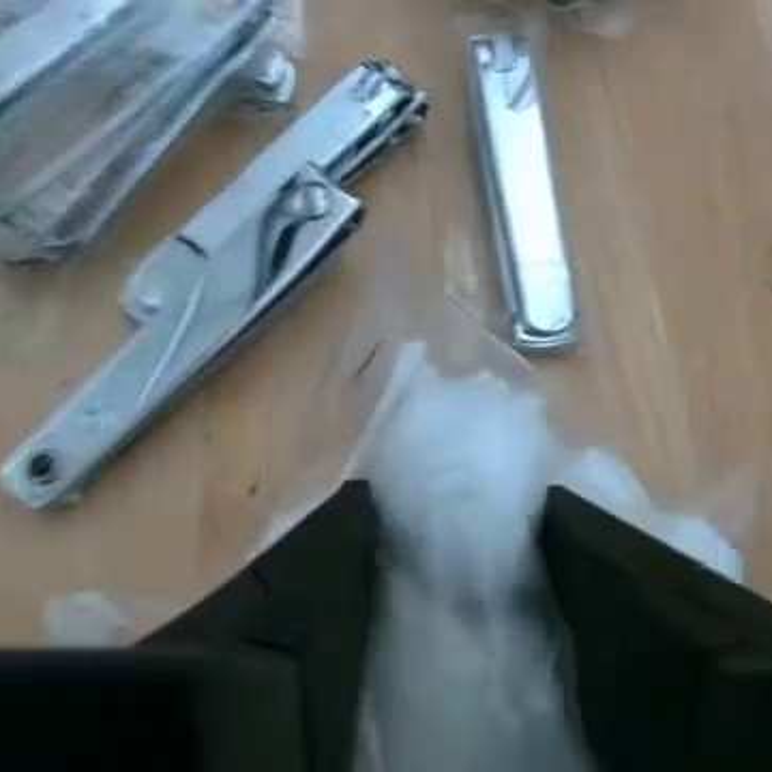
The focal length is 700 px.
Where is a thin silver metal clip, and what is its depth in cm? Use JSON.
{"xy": [507, 99], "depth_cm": 14.7}
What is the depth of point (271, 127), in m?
0.144
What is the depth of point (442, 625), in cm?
10.2
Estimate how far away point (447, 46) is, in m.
0.155
